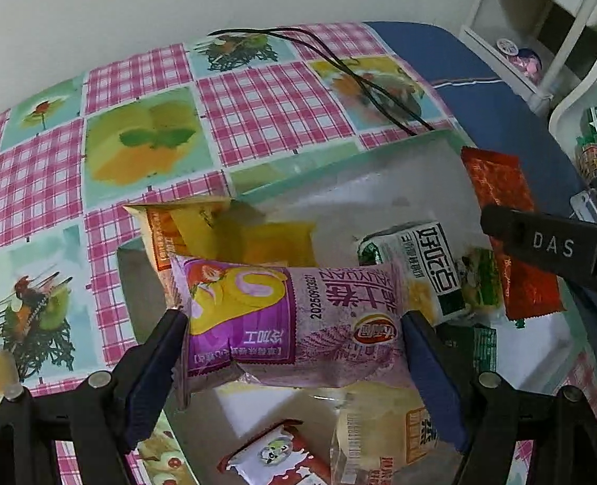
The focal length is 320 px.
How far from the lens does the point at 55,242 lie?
0.21 metres

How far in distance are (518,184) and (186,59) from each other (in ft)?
1.13

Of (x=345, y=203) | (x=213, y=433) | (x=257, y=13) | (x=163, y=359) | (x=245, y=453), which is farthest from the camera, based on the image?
(x=257, y=13)

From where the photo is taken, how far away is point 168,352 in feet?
0.28

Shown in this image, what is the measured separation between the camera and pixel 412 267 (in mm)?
176

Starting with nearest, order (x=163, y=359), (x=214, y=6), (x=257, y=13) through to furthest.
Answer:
(x=163, y=359), (x=214, y=6), (x=257, y=13)

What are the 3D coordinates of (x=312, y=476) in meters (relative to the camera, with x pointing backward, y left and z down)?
(-0.140, -0.008, 0.125)

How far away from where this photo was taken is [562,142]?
346 millimetres

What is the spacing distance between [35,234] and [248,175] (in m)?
0.19

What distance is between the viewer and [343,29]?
36.4 centimetres

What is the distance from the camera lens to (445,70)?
361mm

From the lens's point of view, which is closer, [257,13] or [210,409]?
[210,409]

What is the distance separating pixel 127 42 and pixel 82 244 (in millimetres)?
257

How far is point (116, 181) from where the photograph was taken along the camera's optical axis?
0.765 feet

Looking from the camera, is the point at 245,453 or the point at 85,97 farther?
the point at 85,97

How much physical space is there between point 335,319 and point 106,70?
1.245 ft

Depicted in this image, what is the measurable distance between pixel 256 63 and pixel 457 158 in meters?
0.23

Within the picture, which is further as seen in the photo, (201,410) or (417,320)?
(201,410)

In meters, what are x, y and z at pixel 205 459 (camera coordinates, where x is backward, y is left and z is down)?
(-0.158, 0.055, 0.132)

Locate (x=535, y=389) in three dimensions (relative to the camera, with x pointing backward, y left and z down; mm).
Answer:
(-187, -190, 120)

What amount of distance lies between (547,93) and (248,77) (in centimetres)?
48.2

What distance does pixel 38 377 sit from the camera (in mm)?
162

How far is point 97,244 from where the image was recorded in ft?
0.70
